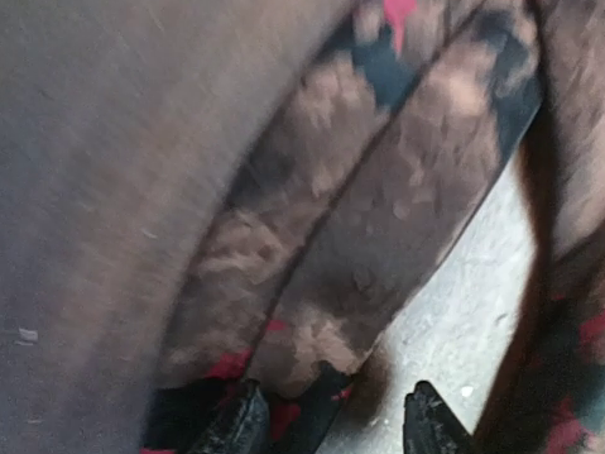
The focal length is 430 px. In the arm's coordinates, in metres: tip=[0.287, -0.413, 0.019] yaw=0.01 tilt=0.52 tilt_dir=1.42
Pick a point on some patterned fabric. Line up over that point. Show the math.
Patterned fabric: pixel (364, 181)
Where the gripper would land: (334, 394)
Offset right in the picture: about 0.008 m
Offset up in the picture: about 0.054 m
Picture right, in the arm's axes = (cos(yaw), sin(yaw)) = (cos(0.01), sin(0.01)) = (1.000, 0.010)
Picture up, in the arm's axes = (-sin(yaw), cos(yaw)) = (-0.010, 1.000)
Move = offset right * picture right + offset up * picture up = 0.008 * (1.000, 0.010) + 0.054 * (-0.010, 1.000) = (0.007, 0.054) m
New position = tip + move = (0.287, -0.413) + (0.007, 0.054) = (0.294, -0.359) m
Distance to move = sqrt(0.007^2 + 0.054^2) = 0.054 m
Lined up already (within 0.02 m)? 0.054 >= 0.02, so no
